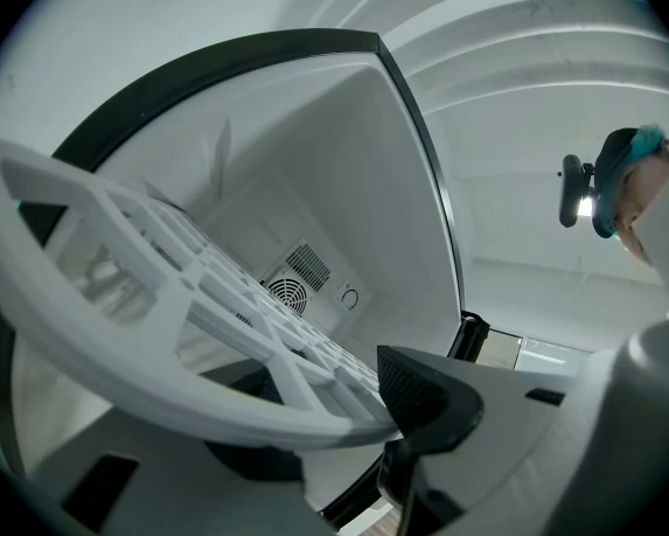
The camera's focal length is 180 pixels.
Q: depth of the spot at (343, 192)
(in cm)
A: 19.0 centimetres
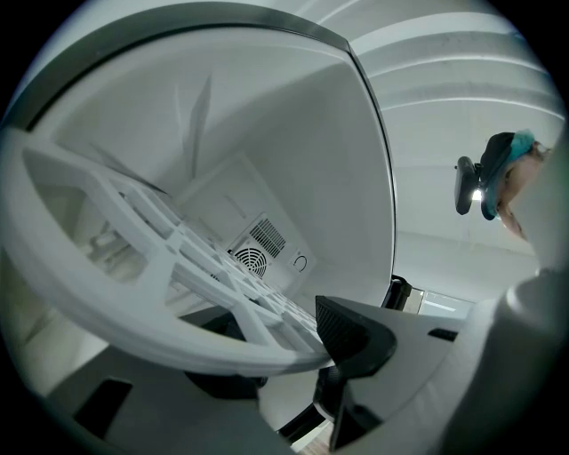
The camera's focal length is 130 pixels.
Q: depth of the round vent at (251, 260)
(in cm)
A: 25.0 centimetres
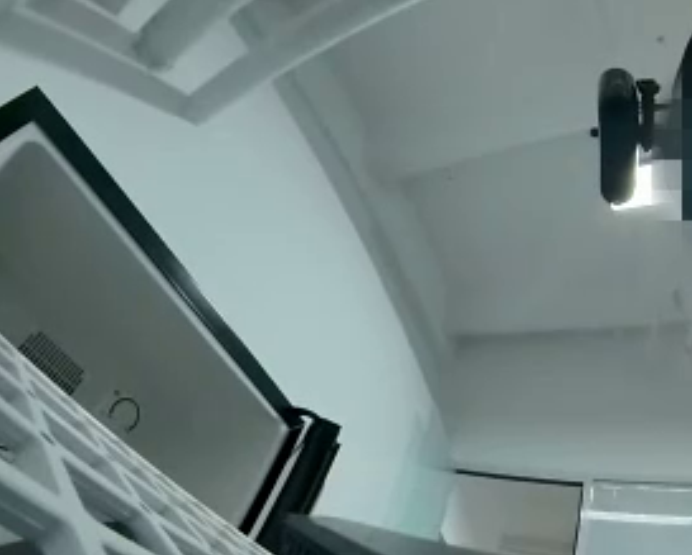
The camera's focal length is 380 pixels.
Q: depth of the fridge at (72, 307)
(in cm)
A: 34.2 centimetres
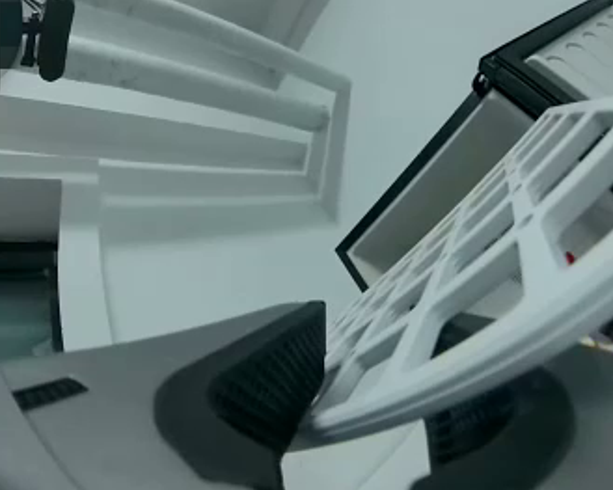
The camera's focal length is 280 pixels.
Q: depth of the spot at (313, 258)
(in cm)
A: 111.2 centimetres
